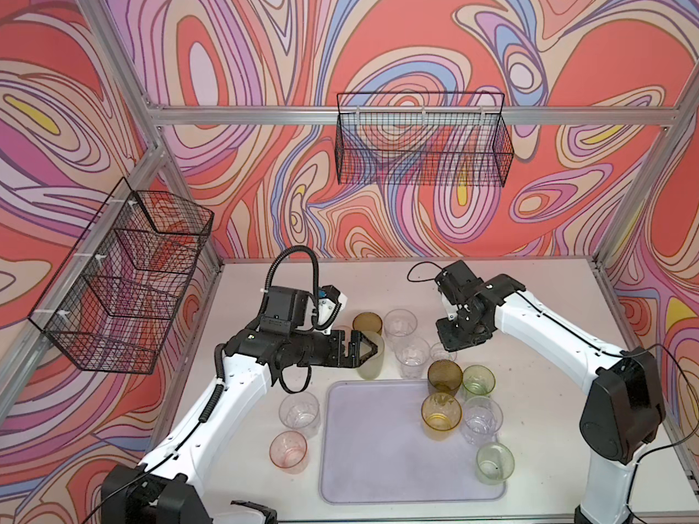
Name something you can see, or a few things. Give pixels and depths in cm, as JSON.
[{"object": "pale green textured cup", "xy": [495, 460], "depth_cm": 84.7}, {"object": "small clear glass", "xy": [456, 461], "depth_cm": 85.9}, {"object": "yellow smooth cup", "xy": [440, 413], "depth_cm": 91.6}, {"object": "lavender plastic tray", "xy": [377, 447], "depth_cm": 87.0}, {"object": "pink cup", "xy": [288, 450], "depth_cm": 86.0}]
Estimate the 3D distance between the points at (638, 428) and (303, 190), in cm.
92.1
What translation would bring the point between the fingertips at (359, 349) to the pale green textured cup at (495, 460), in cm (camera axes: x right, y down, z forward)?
28.1, 24.0, 4.4
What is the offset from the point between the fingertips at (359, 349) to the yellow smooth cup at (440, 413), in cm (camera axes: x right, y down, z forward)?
17.5, 15.9, 11.3
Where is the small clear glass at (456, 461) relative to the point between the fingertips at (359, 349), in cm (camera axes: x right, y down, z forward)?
20.2, 24.6, 5.6
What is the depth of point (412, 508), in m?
0.802
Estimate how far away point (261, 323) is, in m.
0.631
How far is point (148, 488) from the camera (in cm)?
44.0
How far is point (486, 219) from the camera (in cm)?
117.0
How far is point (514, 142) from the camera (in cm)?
99.1
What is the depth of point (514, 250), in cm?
125.5
